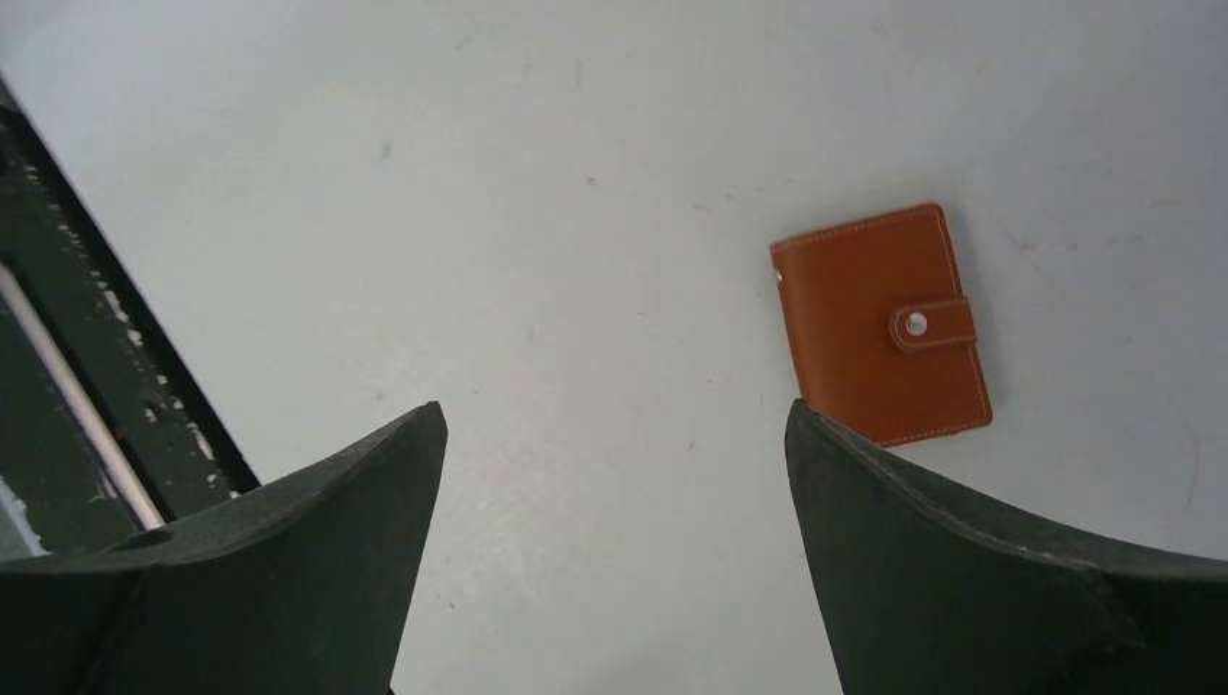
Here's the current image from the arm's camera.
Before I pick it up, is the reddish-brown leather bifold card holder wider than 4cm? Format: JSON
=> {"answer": true}
